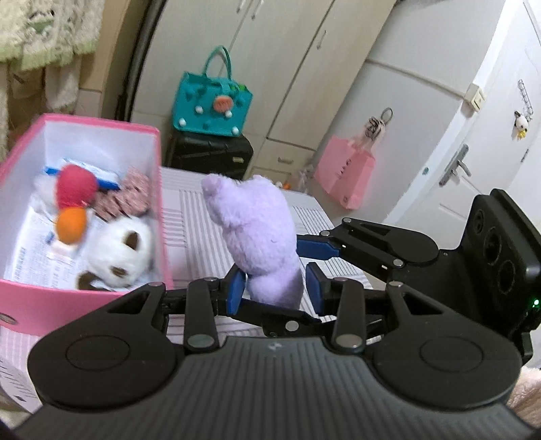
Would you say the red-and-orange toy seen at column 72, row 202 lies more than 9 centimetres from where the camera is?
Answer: yes
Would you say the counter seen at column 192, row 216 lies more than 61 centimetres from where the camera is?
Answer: no
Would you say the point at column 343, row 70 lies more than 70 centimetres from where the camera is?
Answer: yes
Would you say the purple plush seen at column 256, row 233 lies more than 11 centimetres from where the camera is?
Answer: yes
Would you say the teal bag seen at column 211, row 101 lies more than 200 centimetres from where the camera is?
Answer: no
